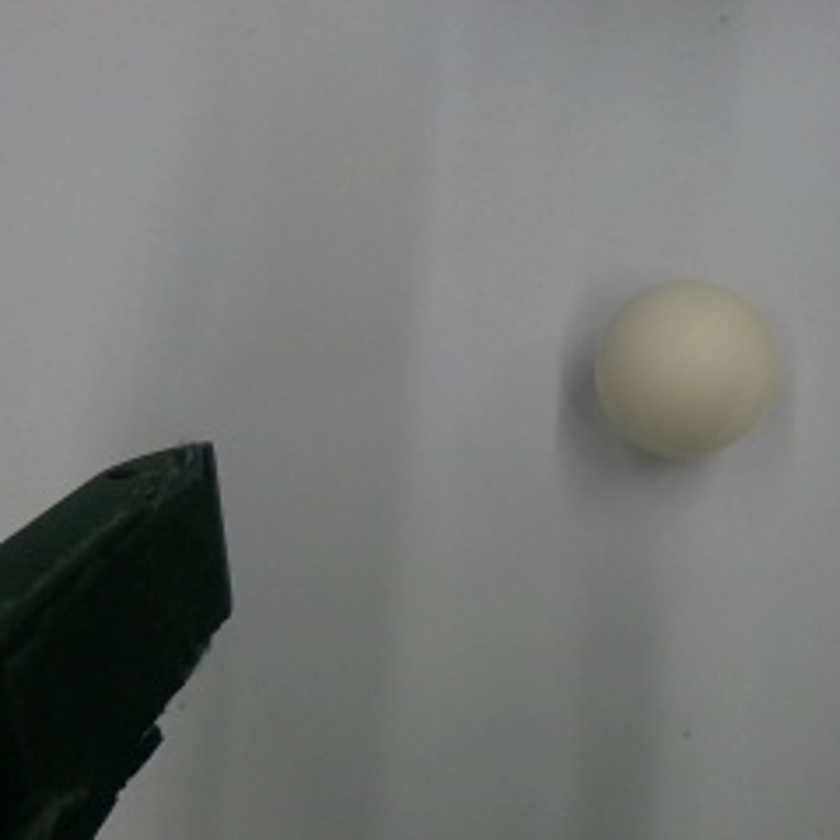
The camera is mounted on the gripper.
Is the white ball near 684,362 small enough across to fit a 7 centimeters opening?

yes

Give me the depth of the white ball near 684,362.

approx. 0.155 meters

